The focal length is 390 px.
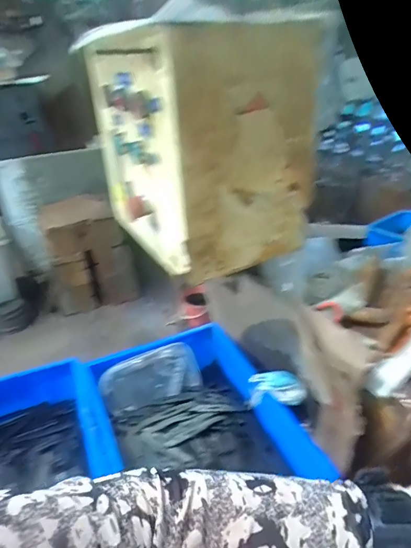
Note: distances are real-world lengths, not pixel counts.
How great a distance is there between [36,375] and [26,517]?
2.244ft

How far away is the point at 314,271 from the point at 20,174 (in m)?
2.22

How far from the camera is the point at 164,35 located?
0.38 metres

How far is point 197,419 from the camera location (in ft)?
2.46

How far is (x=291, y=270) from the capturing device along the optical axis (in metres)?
0.63

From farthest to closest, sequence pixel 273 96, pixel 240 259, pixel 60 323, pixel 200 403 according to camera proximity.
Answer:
pixel 60 323, pixel 200 403, pixel 240 259, pixel 273 96

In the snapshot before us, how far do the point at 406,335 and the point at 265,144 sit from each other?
1.156 feet

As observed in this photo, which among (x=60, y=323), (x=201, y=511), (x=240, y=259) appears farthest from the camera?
(x=60, y=323)

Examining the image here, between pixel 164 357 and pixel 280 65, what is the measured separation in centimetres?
58.3

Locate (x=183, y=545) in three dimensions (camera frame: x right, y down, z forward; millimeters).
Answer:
(-11, 143, 206)

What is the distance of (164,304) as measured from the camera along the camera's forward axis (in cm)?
224.2

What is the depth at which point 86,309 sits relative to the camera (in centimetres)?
243.3

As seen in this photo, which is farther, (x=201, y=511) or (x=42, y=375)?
(x=42, y=375)

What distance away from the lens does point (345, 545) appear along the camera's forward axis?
0.23 meters

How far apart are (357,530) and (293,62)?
0.45m

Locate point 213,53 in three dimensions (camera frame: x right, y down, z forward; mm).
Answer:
(8, -226, 401)

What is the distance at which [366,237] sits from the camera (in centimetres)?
95.4

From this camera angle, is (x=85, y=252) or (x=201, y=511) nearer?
(x=201, y=511)

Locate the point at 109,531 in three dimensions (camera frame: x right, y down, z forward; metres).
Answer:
(-0.046, 0.122, 0.186)

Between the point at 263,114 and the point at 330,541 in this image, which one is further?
the point at 263,114

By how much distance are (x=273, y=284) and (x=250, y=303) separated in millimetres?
174

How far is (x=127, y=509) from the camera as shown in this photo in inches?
7.99

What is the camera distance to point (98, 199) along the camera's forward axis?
2402mm
